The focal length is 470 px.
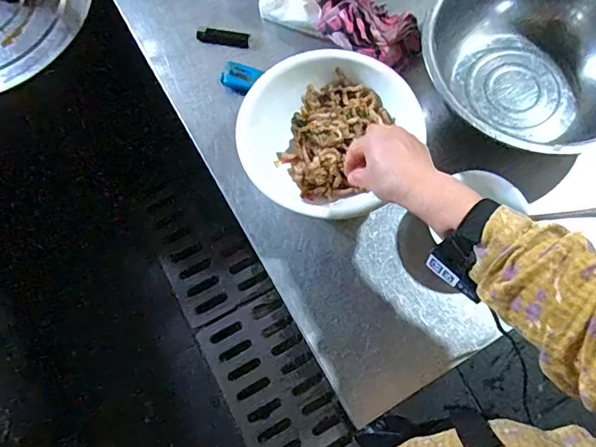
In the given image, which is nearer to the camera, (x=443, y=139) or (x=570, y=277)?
(x=570, y=277)

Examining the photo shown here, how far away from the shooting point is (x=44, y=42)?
1.060m

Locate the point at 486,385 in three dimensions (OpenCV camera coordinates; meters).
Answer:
(0.514, 0.443, 1.241)

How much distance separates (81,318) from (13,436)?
11.72 inches

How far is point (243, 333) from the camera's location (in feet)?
4.469

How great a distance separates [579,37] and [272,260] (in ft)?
1.661

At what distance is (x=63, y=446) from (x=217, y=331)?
45.0cm

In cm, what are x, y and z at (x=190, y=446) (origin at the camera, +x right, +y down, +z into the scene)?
(-28.9, 60.2, 129.2)

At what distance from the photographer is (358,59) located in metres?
0.578

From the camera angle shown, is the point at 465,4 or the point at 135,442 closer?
the point at 465,4

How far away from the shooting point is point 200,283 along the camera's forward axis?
1.389 metres

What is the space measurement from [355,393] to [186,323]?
2.969ft

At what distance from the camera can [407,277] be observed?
1.863 feet

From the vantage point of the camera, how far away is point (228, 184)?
628mm

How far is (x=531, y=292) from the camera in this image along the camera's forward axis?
14.15 inches

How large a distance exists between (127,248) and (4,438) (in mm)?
522

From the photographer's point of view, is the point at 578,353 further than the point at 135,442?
No

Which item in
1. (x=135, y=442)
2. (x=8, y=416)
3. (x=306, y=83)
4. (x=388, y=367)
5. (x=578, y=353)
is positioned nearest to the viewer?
(x=578, y=353)

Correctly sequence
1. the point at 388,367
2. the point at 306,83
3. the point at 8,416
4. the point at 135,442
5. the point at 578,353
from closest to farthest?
the point at 578,353 → the point at 388,367 → the point at 306,83 → the point at 8,416 → the point at 135,442

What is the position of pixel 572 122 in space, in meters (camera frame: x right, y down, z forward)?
(0.382, -0.141, 0.625)

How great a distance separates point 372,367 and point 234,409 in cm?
86.0

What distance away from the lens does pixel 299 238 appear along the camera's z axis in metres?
0.597

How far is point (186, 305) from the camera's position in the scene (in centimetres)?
136.9
